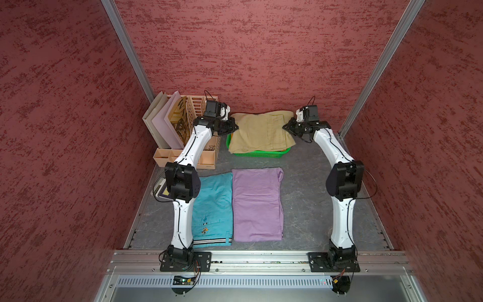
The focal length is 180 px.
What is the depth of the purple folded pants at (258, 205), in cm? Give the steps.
Opposite edges: (232, 205), (284, 205)
Actual size ≈ 25.4 cm
Size in the image = 284 − 232 = 52 px
Distance = focal length × actual size ÷ size in the image = 180 × 25.4 ÷ 52 = 87.9 cm
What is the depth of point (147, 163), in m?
1.029
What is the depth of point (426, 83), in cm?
68.7
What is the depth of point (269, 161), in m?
1.087
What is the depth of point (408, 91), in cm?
76.4
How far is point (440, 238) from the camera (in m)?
0.635
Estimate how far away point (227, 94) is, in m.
1.037
